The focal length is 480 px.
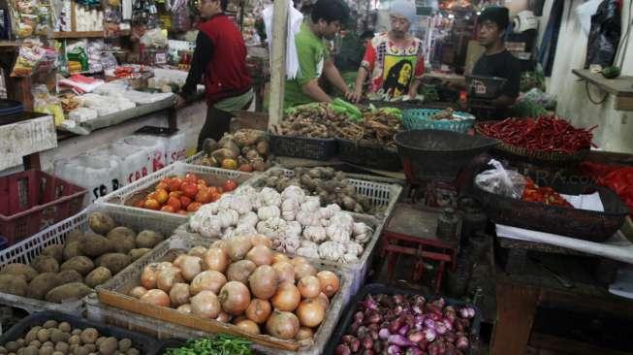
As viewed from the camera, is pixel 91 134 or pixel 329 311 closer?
pixel 329 311

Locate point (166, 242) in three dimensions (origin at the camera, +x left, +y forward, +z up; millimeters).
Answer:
(826, 2625, -354)

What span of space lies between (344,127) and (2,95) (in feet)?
9.91

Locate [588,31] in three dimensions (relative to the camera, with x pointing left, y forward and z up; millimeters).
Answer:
(-3371, 5910, 1806)

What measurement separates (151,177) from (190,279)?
5.67 feet

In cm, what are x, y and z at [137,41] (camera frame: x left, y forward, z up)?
(271, 722, 206)

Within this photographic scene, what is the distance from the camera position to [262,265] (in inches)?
85.0

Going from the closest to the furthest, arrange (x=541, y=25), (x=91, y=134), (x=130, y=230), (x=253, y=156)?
1. (x=130, y=230)
2. (x=253, y=156)
3. (x=91, y=134)
4. (x=541, y=25)

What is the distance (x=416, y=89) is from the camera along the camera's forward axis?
6074mm

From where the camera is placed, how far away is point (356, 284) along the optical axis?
2.46m

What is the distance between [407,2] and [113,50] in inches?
164

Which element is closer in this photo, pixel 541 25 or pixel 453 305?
pixel 453 305

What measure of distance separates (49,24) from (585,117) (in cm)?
613

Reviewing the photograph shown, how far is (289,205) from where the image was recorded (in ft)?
9.37

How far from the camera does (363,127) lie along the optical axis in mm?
3996

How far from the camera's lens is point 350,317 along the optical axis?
2.19 m

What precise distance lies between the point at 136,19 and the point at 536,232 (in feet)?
21.7

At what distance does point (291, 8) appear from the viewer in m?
3.94

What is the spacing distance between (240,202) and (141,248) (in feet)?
2.05

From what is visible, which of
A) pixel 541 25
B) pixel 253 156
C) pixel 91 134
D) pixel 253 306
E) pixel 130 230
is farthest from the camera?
pixel 541 25

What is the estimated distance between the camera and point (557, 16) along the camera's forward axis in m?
8.27

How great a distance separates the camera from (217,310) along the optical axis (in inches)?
78.7

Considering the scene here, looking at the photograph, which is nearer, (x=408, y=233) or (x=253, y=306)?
(x=253, y=306)
